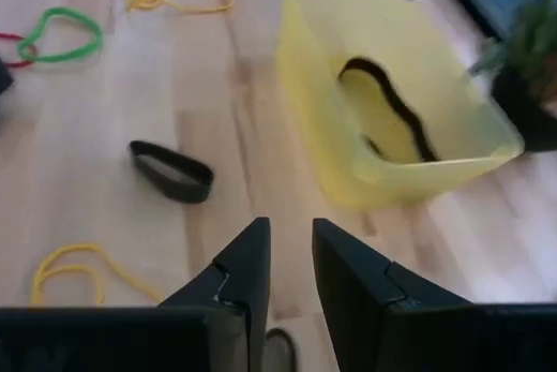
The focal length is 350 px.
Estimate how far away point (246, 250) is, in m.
0.080
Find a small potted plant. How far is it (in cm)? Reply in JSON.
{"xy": [550, 87], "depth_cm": 28.7}
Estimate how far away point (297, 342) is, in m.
0.193
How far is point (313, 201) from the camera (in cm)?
24.6
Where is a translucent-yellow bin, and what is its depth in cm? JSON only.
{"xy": [345, 24], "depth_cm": 32.3}
